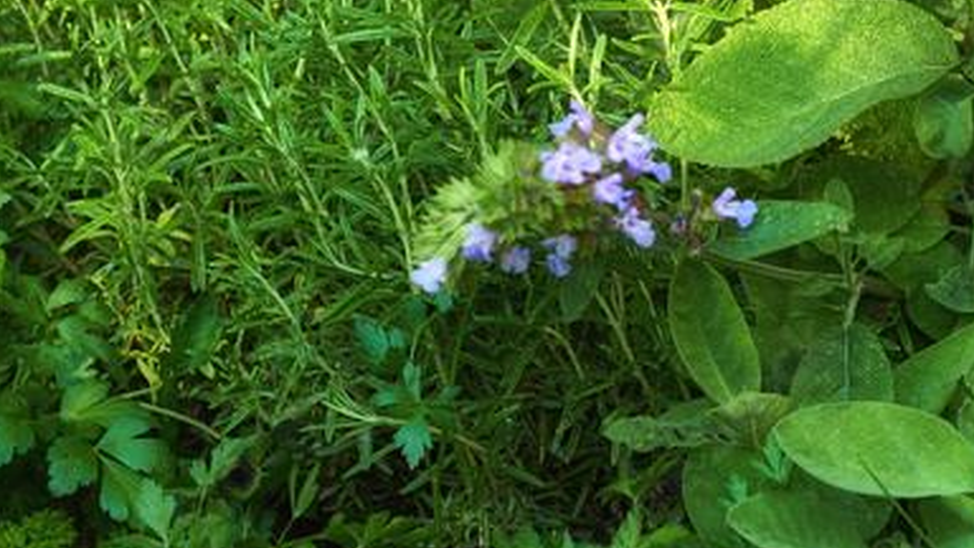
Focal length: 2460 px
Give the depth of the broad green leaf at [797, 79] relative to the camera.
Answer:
918 millimetres.
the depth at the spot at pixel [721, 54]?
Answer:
916 millimetres.
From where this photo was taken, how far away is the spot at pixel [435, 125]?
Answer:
992 millimetres.
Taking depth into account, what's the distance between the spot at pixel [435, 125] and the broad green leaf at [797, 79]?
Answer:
165 millimetres.
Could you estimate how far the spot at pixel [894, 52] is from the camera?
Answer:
925 millimetres.
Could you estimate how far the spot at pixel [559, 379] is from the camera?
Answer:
1005 millimetres.
